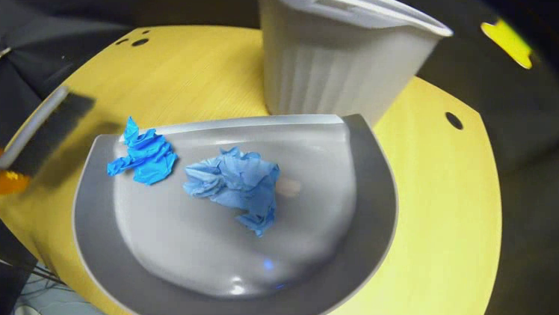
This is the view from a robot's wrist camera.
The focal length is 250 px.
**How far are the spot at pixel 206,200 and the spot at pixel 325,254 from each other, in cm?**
8.3 cm

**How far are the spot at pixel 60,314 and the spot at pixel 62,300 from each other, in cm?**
9.4 cm

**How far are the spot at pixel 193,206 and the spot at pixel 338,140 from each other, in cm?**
11.1 cm

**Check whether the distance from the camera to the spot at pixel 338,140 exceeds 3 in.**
yes

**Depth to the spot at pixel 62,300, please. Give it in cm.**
55.0 cm

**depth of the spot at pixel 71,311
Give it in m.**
0.531 m

